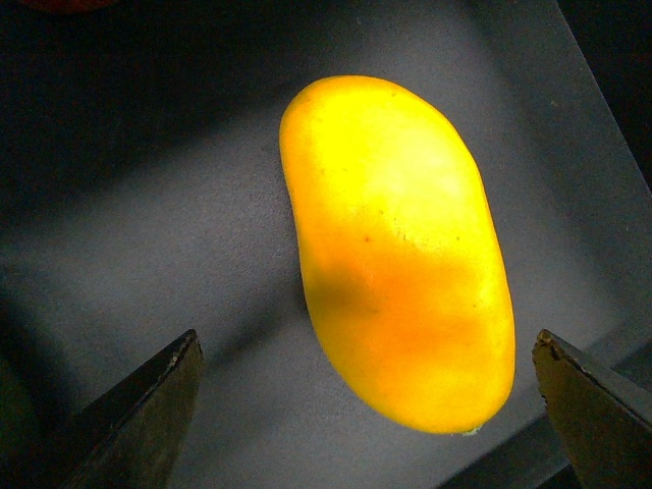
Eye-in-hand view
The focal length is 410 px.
- how much the gripper must go left-right, up-down and front-back for touching the mango at pixel (405,289)? Use millimeters. A rough figure will do.
- right by 12 mm, up by 10 mm, forward by 7 mm
